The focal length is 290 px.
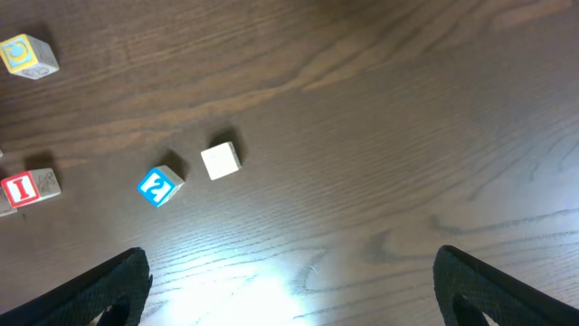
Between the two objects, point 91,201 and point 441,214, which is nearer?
point 91,201

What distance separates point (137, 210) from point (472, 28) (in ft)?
1.409

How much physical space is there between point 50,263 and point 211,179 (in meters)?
0.204

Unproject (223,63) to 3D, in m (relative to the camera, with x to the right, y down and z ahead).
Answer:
(-0.069, -0.107, 0.320)

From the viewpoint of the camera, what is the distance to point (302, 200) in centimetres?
33.4

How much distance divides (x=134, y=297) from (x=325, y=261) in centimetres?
27.7

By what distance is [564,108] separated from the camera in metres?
0.342

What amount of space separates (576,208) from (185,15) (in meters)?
0.506

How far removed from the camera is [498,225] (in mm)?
348

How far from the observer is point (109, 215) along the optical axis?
0.325 m

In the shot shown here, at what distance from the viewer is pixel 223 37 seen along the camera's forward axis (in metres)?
0.318

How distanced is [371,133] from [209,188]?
19.3 cm

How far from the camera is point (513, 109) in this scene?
0.339 metres

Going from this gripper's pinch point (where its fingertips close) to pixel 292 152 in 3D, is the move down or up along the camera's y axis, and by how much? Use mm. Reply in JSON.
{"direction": "up", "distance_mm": 45}

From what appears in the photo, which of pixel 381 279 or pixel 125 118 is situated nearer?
pixel 125 118

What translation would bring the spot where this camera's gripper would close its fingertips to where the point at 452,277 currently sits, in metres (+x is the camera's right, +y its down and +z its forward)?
(0.046, -0.003, -0.014)

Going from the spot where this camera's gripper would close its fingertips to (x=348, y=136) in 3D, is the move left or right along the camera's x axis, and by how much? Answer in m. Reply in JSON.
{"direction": "right", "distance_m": 0.070}

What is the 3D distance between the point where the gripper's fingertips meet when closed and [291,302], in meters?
0.280

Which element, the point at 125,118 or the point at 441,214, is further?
the point at 441,214

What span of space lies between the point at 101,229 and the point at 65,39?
0.685 ft

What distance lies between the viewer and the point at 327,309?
0.345 meters

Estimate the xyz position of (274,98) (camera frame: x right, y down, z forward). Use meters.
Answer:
(-0.013, -0.070, 0.325)

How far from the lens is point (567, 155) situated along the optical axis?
346mm

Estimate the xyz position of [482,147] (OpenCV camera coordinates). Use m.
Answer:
(0.229, -0.017, 0.340)

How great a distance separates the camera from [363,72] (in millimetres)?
328
